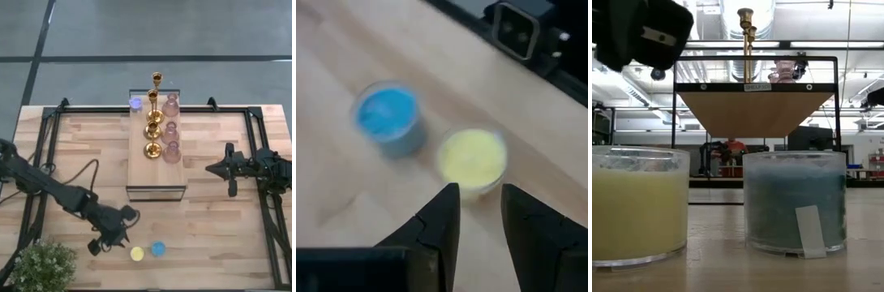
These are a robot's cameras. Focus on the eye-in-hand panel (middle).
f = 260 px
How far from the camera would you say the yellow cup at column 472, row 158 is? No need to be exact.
183 mm
